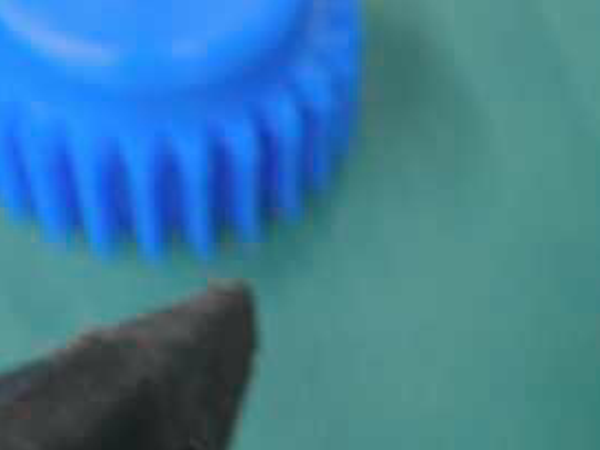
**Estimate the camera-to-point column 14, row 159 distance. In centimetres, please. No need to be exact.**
27

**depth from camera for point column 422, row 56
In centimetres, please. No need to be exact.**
31

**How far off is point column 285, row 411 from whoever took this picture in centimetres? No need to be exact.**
26

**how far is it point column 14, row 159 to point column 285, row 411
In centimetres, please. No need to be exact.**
7

